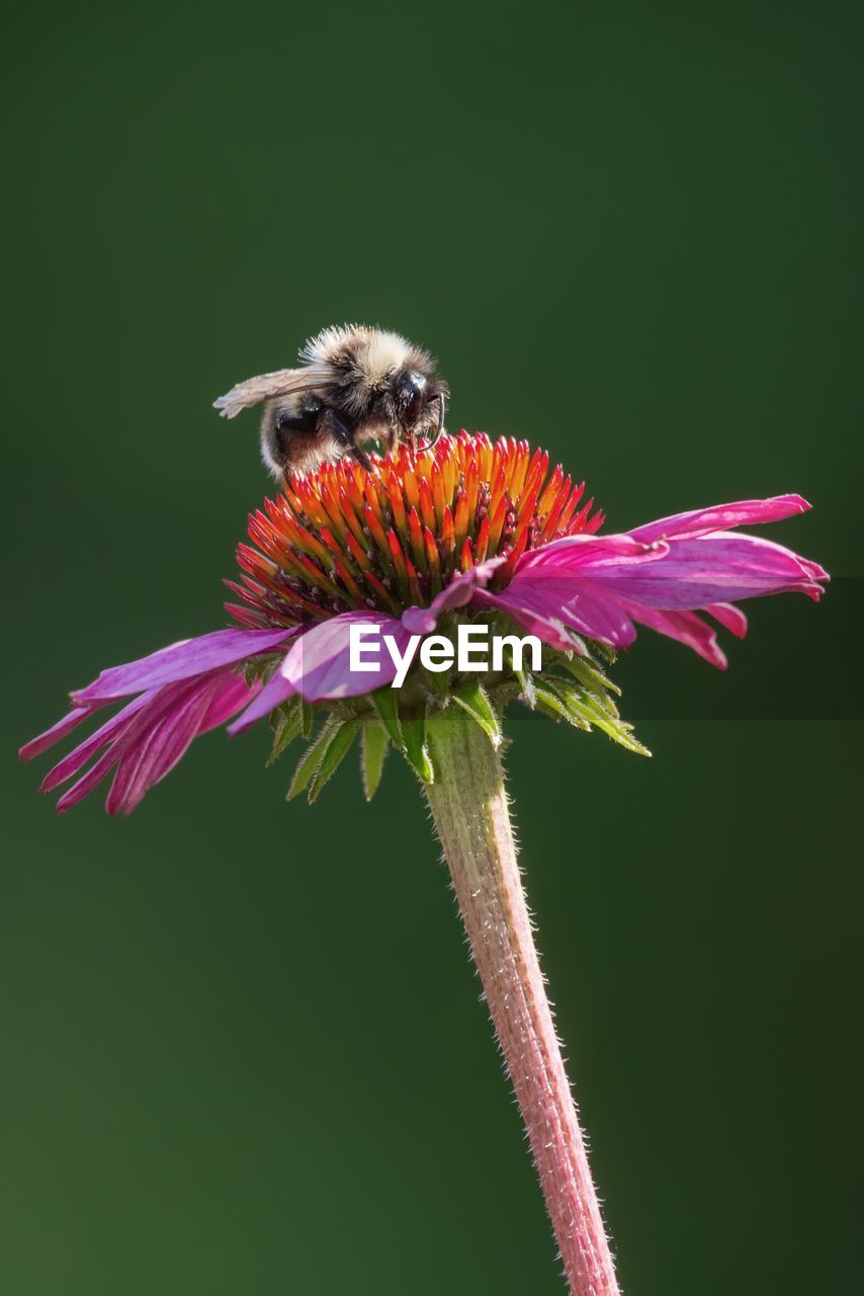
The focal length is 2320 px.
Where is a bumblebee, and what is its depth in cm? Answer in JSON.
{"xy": [343, 399], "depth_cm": 22.1}
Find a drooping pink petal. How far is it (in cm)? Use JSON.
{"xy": [711, 573], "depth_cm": 17.7}
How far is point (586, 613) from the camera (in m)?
0.179
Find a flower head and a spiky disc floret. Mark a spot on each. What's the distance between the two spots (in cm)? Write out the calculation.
Flower head: at (423, 588), depth ≈ 19.6 cm
Spiky disc floret: at (402, 528), depth ≈ 19.7 cm
Offset in the image plane ≈ 0.5 cm
Depth offset = 19.7 - 19.6 = 0.1 cm
Total distance = sqrt(offset in the image plane^2 + depth offset^2) = sqrt(0.5^2 + 0.1^2) = 0.5 cm
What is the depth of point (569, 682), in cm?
18.8
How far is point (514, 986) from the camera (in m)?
0.180
